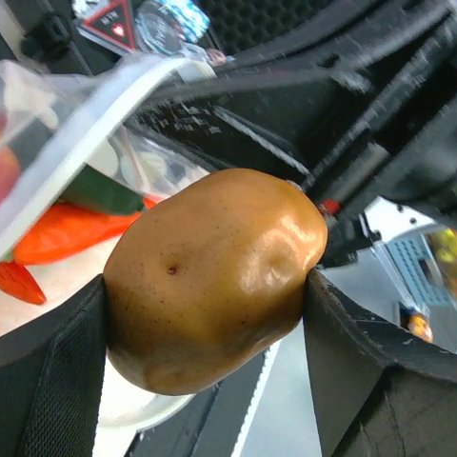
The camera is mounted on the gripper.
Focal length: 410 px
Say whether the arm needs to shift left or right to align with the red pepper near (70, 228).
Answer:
Left.
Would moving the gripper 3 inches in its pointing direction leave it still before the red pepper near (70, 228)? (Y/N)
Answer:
Y.
